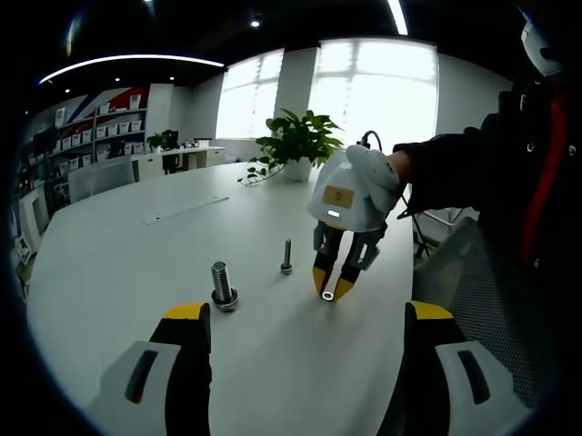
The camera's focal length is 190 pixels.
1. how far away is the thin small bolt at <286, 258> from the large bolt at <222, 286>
approx. 11.9 centimetres
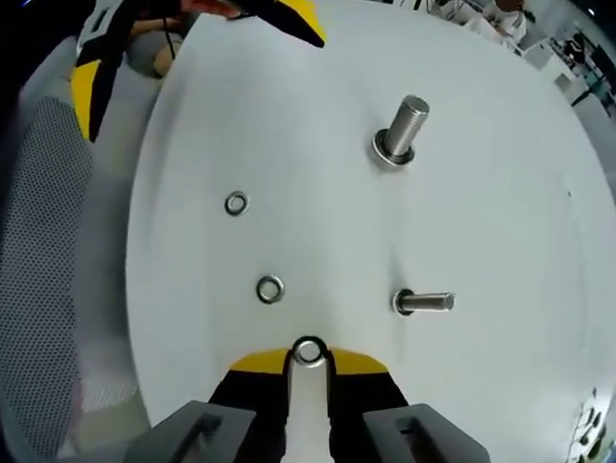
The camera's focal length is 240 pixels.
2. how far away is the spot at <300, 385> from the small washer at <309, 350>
approx. 4.0 centimetres
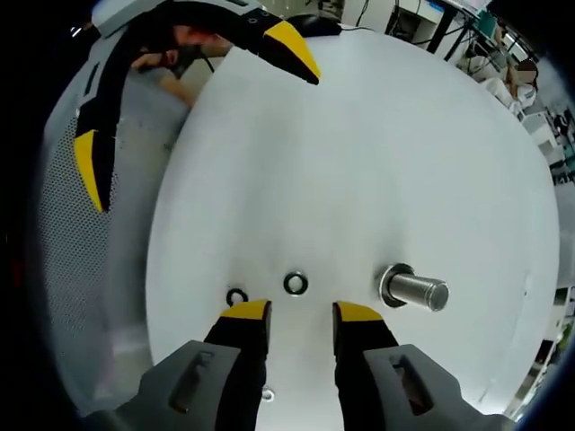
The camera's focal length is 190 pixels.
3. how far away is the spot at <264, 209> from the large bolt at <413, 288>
approx. 12.5 centimetres
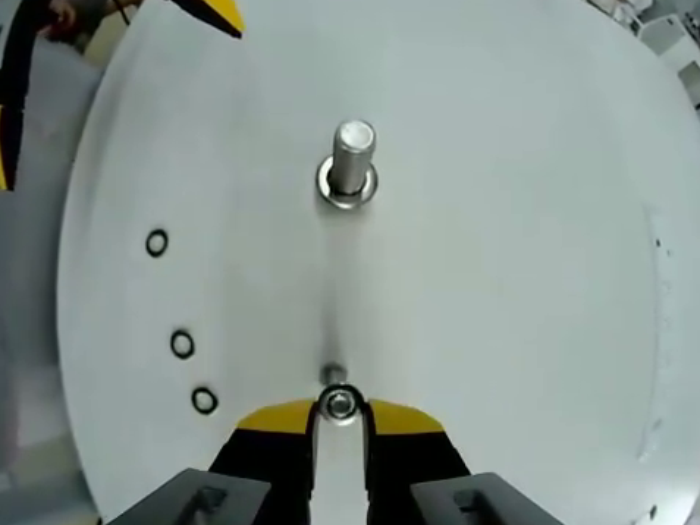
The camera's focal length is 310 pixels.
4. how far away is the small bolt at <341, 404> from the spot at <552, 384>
approx. 17.5 centimetres
